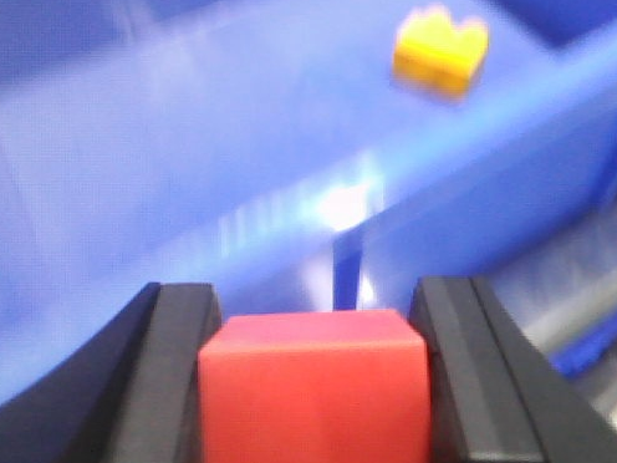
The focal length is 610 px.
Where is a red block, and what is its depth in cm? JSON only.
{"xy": [314, 398], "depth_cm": 9.3}
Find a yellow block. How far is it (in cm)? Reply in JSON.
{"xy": [438, 55], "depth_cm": 44.0}
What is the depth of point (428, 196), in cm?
20.3
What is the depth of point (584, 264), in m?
0.354
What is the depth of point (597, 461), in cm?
7.0
